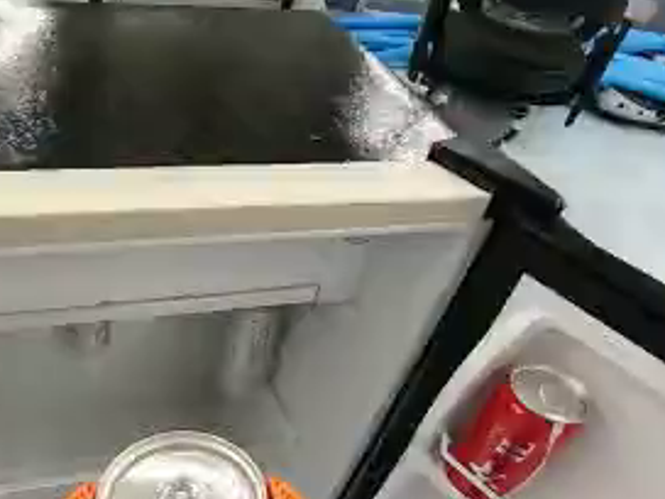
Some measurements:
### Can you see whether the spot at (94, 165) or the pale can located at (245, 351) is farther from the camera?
The pale can located at (245, 351).

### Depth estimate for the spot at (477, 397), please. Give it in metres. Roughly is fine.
0.44 m.

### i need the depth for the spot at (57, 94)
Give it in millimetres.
457 mm.

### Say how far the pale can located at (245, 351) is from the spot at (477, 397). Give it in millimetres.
339 mm.

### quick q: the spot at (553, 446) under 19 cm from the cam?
No.

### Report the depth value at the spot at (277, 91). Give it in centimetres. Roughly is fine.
55 cm.

